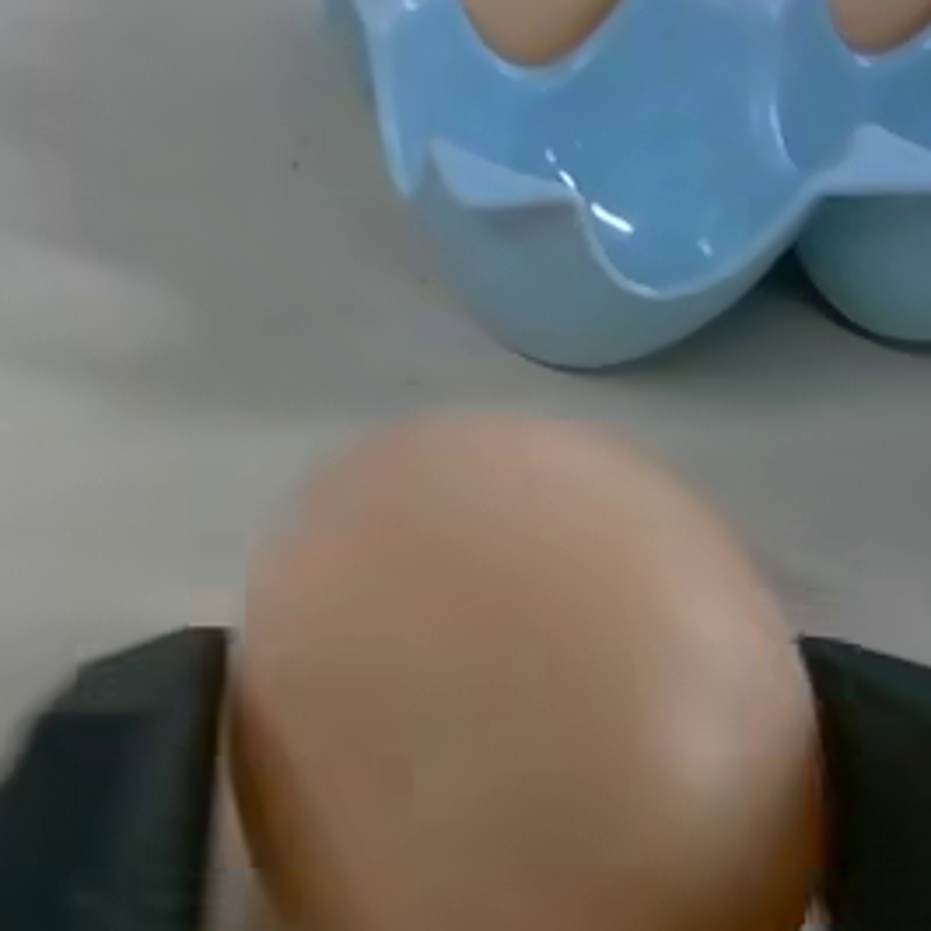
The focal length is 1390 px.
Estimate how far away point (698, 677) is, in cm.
8.7
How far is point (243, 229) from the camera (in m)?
0.18
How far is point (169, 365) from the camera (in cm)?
16.1
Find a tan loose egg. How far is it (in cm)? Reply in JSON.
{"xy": [519, 747], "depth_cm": 8.4}
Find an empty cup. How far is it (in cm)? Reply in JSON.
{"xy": [642, 222], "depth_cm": 15.4}
